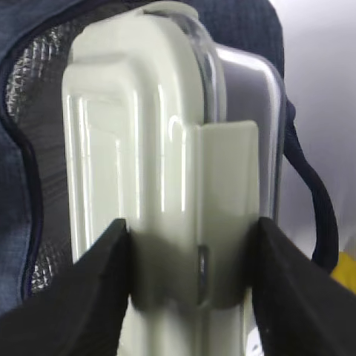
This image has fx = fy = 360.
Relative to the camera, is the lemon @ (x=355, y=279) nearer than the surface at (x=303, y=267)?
no
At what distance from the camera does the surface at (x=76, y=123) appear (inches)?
5.4 in
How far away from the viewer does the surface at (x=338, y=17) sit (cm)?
31.2 cm
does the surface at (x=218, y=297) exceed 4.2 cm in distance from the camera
yes
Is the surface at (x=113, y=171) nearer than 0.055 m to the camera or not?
no
